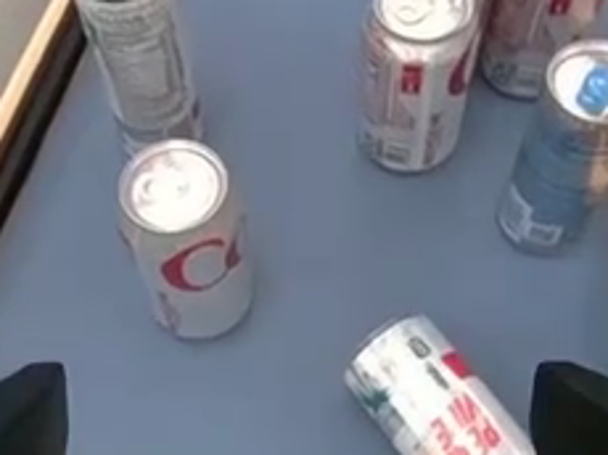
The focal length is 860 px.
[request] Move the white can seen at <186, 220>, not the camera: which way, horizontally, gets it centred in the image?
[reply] right
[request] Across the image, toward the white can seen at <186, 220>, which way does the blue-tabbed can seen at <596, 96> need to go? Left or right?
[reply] left
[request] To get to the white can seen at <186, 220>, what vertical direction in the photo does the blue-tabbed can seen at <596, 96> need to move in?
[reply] down
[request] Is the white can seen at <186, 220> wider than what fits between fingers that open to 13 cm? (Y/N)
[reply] N
